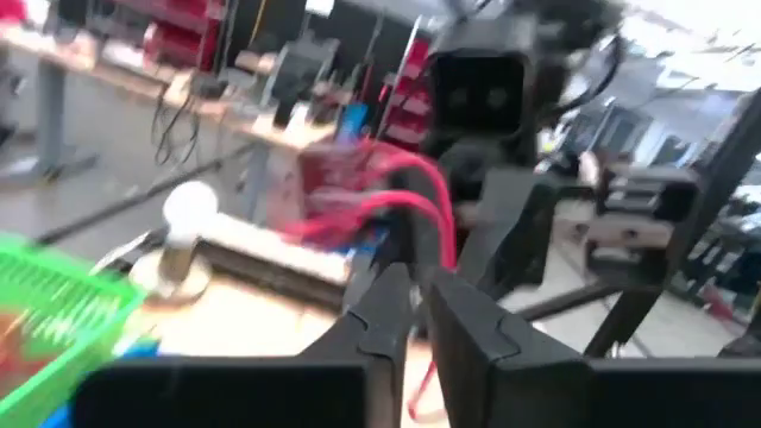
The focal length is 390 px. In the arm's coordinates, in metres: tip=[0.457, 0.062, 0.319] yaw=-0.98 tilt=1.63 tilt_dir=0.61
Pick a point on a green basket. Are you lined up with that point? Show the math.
Green basket: at (75, 304)
Where the gripper would land if it went straight down: below the image
Error right in the image ~ -0.177 m
Error up in the image ~ 0.115 m
Image right, in the arm's axes = (cos(yaw), sin(yaw)) = (cos(-0.98), sin(-0.98)) = (0.557, -0.830)
Image up, in the arm's axes = (-sin(yaw), cos(yaw)) = (0.830, 0.557)
Move = error right * image right + error up * image up = -0.177 * (0.557, -0.830) + 0.115 * (0.830, 0.557) = (-0.003, 0.211) m
Goal = tip + move = (0.457, 0.062) + (-0.003, 0.211) = (0.454, 0.273) m
Length of the move = sqrt((-0.003)**2 + 0.211**2) = 0.211 m
Lined up (within 0.02 m)? 0.211 >= 0.02, so no
